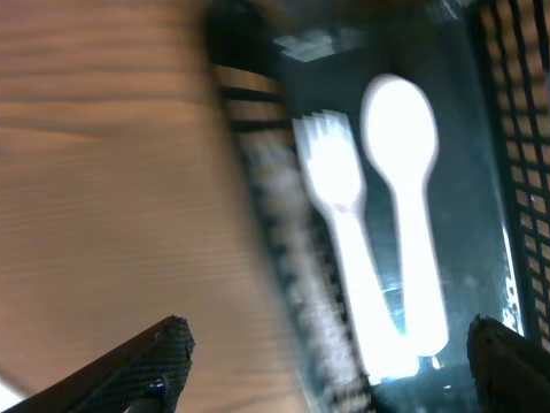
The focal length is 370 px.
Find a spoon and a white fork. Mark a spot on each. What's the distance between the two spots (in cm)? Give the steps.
Spoon: pixel (397, 123), depth ~ 20.3 cm
White fork: pixel (326, 147), depth ~ 21.0 cm
Difference across the image ~ 4.1 cm
Depth difference = 21.0 - 20.3 = 0.7 cm
Straight-line distance = sqrt(difference across the image**2 + depth difference**2) = sqrt(4.1**2 + 0.7**2) = 4.2 cm
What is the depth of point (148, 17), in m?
0.202
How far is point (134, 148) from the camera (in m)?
0.219
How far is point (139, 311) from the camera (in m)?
0.243
